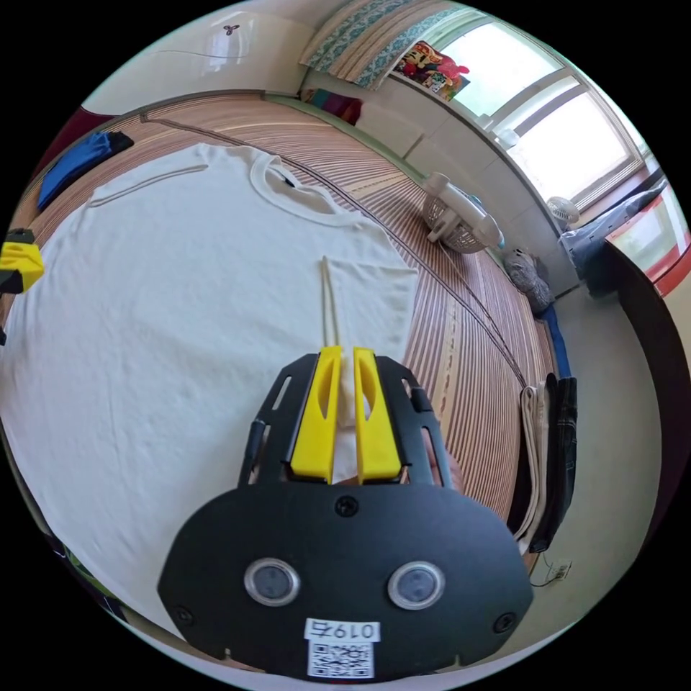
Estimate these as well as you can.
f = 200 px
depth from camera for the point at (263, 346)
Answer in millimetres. 251 millimetres
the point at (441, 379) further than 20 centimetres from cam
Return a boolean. true
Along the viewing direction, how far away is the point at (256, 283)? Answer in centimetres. 27.3 centimetres
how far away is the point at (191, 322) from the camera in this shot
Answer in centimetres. 21.4 centimetres
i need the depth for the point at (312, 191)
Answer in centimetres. 37.6 centimetres
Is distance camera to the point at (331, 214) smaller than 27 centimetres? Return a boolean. false
